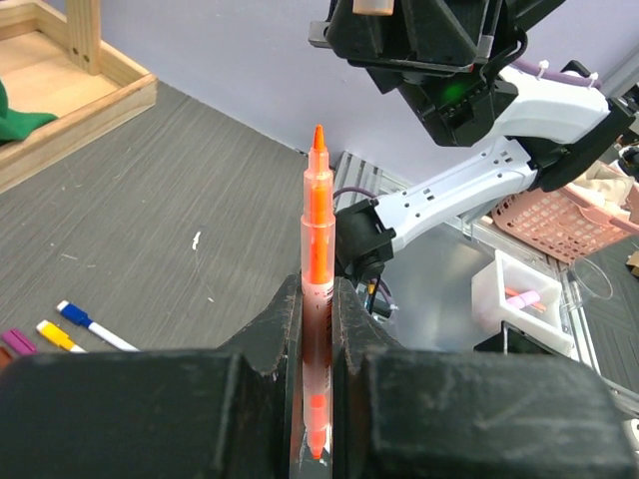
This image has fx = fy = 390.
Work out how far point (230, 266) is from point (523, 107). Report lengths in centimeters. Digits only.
39.1
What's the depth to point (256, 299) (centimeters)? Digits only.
52.6
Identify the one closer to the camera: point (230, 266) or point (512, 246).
point (230, 266)
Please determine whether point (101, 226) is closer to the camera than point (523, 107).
no
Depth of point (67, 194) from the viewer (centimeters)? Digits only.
50.1
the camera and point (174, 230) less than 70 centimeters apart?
yes
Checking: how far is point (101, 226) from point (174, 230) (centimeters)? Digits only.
8.9
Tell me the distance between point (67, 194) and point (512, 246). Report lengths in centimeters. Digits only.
81.9
